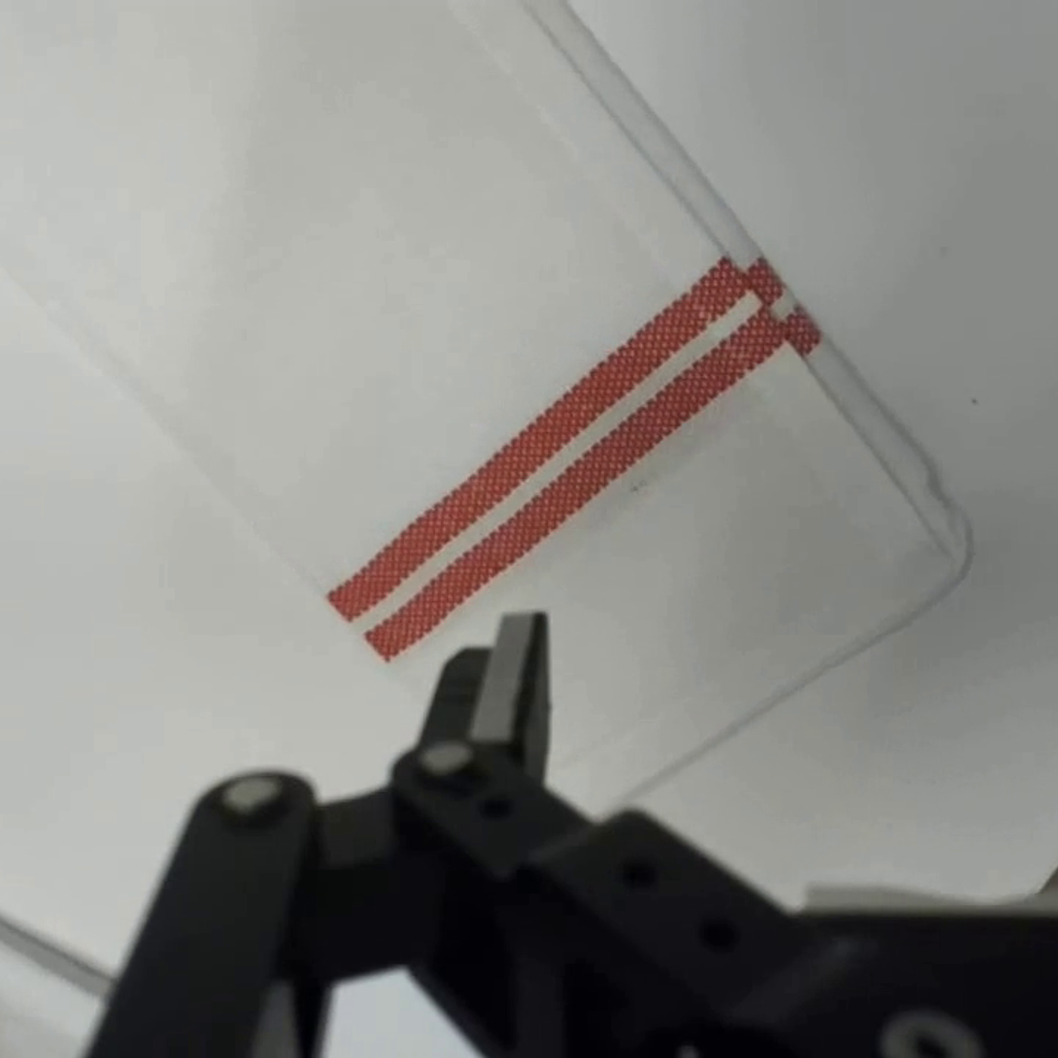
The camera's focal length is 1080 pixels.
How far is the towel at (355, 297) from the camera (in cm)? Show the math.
Physical span ≈ 13.4 cm
Endpoints: (189, 455), (582, 83)
Apparent span = √((582 − 189)² + (455 − 83)²) = 541 px
Depth = focal length × physical span ÷ apparent span = 1080 × 13.4 ÷ 541 = 26.8 cm
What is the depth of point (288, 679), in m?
0.295
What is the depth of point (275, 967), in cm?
8.7
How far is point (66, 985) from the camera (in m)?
0.325
